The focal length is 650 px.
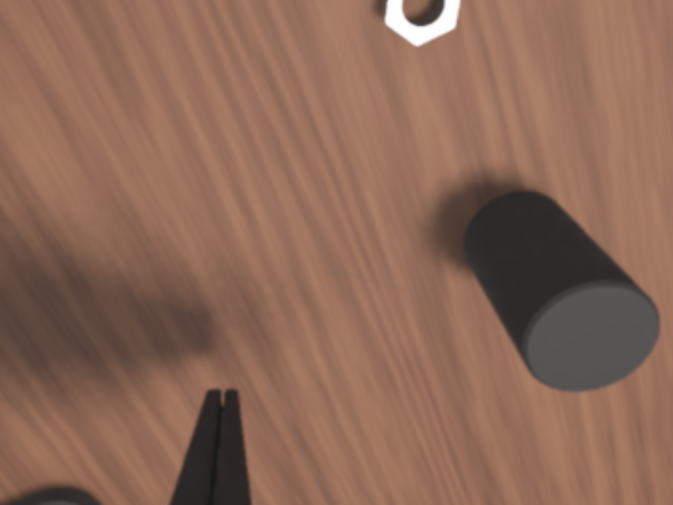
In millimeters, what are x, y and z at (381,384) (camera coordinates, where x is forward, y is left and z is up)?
(174, -11, -35)

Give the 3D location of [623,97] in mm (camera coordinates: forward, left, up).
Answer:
(143, -59, 32)

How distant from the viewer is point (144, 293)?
154 millimetres

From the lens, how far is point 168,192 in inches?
5.62

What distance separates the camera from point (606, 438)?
0.190 meters

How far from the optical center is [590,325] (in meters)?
0.119

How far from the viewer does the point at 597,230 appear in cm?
15.8

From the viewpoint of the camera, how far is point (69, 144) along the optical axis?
0.444 ft

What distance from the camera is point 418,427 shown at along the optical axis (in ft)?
0.597

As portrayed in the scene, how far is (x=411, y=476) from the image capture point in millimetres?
191

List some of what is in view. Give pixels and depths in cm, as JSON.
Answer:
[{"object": "nut", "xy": [437, 15], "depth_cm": 12.7}, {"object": "cylinder", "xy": [560, 293], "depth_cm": 11.6}]
